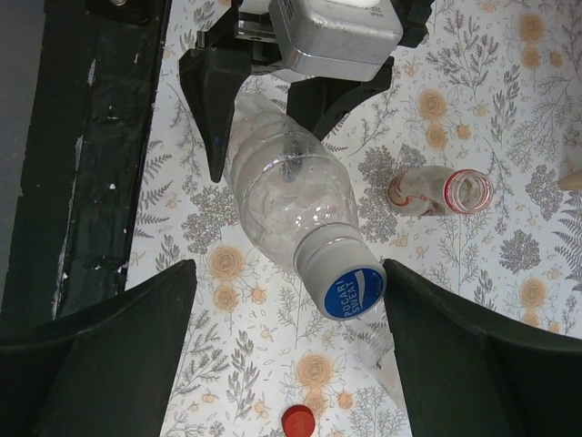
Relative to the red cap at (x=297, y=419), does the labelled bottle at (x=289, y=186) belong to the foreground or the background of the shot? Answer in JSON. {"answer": "the foreground"}
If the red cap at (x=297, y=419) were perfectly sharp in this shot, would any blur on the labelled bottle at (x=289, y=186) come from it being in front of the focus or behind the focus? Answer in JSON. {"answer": "in front of the focus"}
